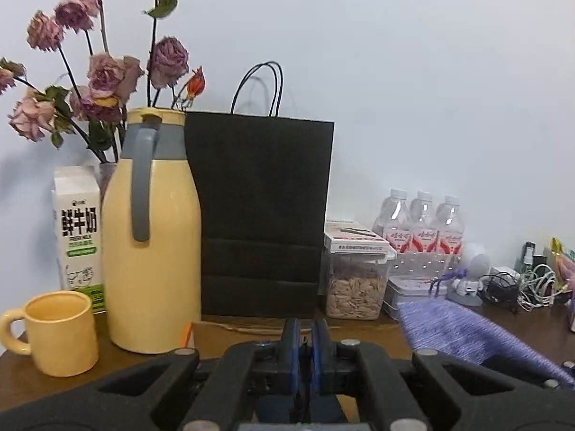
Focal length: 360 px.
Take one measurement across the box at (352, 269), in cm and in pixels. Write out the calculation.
True size ≈ 10.6 cm
Edge pixels: (326, 269), (388, 271)
Apparent size = √((388 − 326)² + (271 − 269)²) = 62 px
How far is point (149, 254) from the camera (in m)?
0.387
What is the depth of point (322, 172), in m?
0.541
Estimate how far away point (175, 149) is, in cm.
40.7
